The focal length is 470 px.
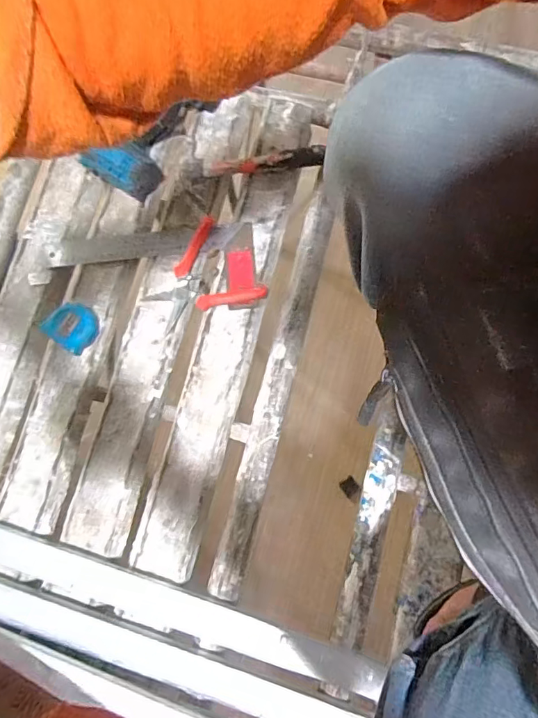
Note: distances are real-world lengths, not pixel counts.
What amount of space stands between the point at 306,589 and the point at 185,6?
2221mm

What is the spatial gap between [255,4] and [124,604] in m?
0.608

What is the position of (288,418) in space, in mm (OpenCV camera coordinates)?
(96, 288, 2300)

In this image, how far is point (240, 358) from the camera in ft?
2.116

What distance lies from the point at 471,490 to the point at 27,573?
57.5cm

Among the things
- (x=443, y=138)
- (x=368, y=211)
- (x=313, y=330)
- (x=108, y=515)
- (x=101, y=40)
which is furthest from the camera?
(x=313, y=330)

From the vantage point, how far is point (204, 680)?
545 millimetres

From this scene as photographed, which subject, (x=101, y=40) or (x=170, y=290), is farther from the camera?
(x=170, y=290)

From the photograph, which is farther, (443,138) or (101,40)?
(443,138)

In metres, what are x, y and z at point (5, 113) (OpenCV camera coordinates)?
(-0.100, -0.093, 0.180)

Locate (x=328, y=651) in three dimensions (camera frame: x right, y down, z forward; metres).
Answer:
(0.068, 0.335, 0.544)

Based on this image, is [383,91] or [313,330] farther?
[313,330]

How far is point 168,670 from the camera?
0.550 meters

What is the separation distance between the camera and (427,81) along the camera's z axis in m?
0.249

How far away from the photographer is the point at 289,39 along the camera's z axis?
20.9 cm

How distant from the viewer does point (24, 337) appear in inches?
26.03

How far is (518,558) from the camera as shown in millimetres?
180

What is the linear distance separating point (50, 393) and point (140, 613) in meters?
0.306

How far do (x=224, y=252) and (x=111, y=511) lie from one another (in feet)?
1.241

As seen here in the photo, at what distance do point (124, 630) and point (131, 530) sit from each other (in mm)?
114

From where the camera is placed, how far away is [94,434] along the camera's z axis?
63.9 centimetres

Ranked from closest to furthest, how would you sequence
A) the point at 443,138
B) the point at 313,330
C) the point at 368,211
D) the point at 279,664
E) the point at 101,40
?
1. the point at 101,40
2. the point at 443,138
3. the point at 368,211
4. the point at 279,664
5. the point at 313,330

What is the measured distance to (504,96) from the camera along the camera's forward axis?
248mm
